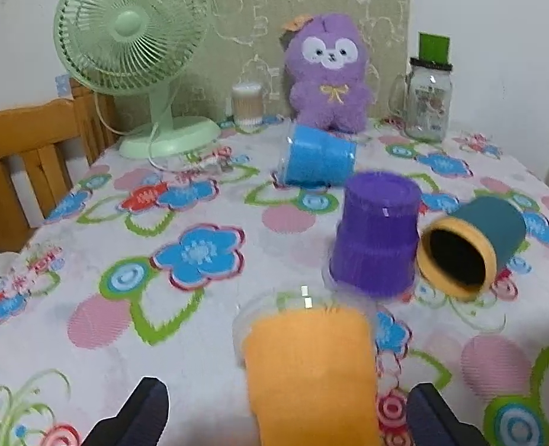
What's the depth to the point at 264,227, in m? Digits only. 0.347
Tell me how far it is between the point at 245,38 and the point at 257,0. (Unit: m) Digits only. 0.078
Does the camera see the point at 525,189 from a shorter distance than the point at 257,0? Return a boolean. True
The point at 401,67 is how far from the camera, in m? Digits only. 0.641
